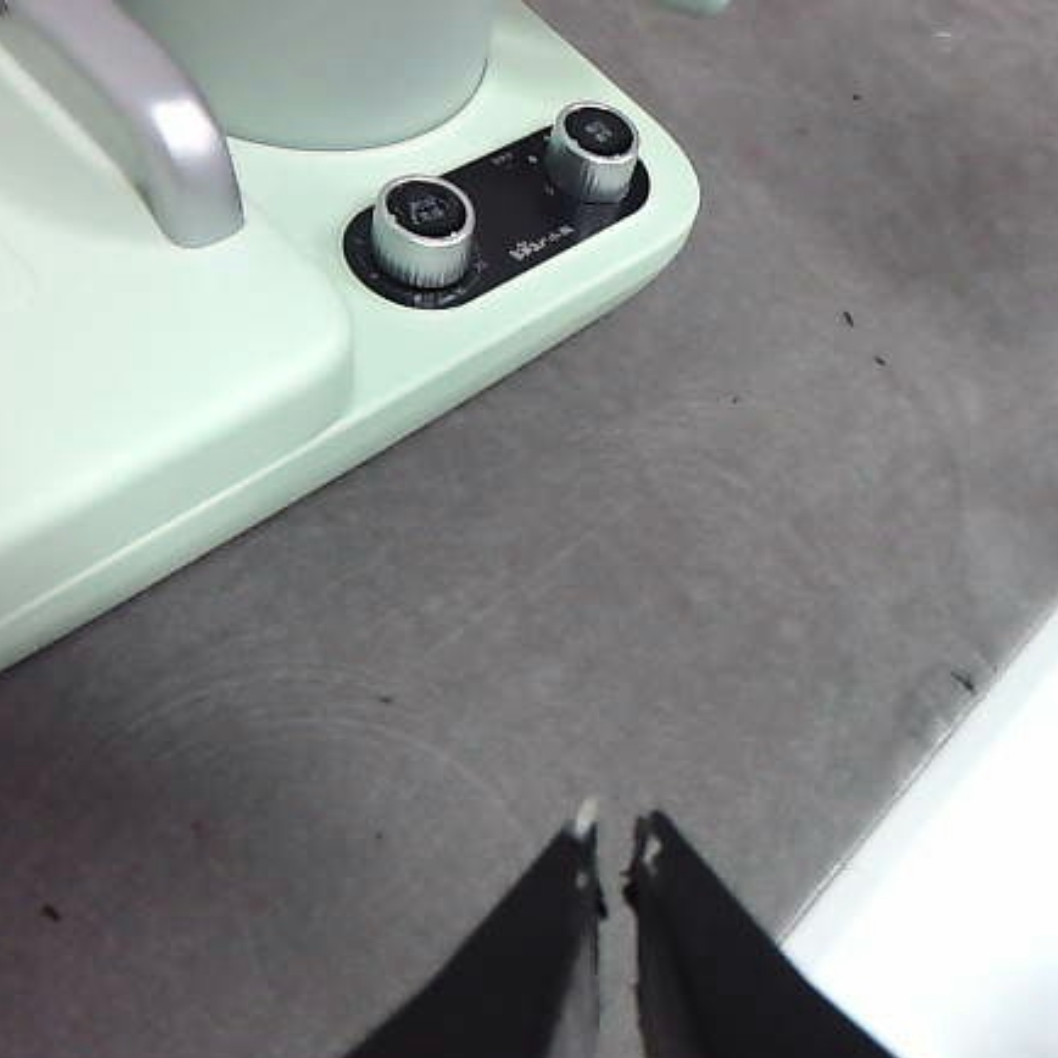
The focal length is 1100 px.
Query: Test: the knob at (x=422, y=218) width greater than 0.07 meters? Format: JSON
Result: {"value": false}
